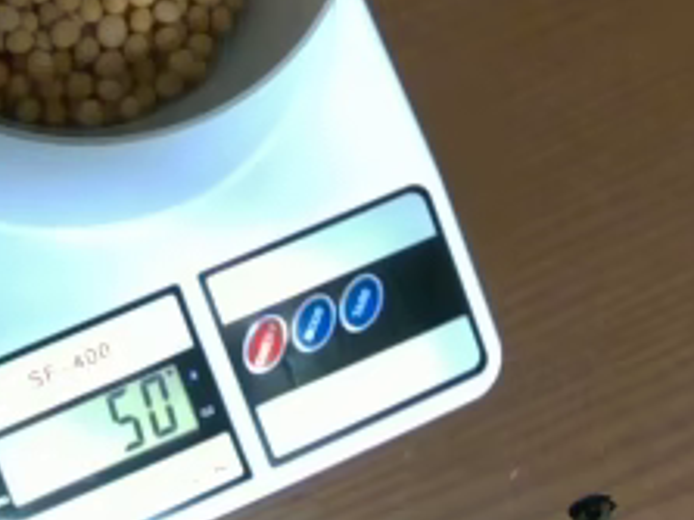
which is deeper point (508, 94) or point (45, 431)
My answer is point (508, 94).
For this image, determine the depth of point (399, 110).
Depth: 284 mm.
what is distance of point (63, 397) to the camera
I'd say 251 mm.
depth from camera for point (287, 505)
That's 290 mm.
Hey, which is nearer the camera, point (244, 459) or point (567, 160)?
Looks like point (244, 459).
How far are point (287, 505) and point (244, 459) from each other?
That's roughly 27 mm.
